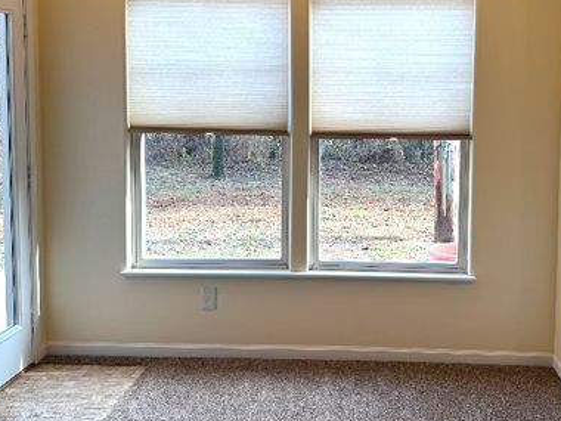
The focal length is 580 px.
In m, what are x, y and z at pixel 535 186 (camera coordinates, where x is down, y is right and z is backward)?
(-0.12, 1.37, -3.02)

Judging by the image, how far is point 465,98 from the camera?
2.99m

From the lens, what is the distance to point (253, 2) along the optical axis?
3.04 m

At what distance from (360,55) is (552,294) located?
167 centimetres

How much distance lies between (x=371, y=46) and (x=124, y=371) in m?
2.17

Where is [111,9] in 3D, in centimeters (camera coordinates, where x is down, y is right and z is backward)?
(-107, -89, -313)

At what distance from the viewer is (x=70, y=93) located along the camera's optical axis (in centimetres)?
324

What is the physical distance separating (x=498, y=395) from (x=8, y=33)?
3006 millimetres

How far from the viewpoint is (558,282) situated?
10.0 feet

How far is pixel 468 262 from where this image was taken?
317 centimetres

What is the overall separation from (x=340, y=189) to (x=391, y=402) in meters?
1.12

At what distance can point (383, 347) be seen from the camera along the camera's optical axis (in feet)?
10.8

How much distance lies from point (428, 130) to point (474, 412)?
55.3 inches

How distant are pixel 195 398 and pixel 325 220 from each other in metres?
1.11

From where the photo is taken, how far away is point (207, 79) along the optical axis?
314cm

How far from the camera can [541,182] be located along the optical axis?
9.87 feet

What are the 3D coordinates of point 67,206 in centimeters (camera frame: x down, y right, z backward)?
(-3, -116, -337)

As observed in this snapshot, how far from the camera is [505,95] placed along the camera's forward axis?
9.64 ft
